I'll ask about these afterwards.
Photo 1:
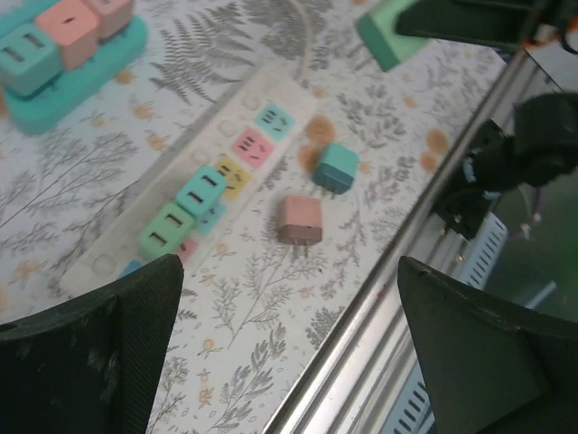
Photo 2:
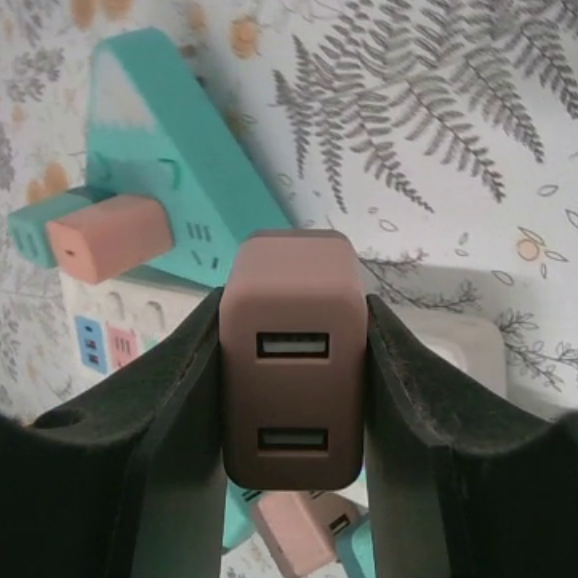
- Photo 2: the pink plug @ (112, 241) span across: 3 cm
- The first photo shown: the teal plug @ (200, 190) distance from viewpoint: 28 cm
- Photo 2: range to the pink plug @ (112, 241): 28 cm
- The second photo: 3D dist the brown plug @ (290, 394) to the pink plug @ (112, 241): 19 cm
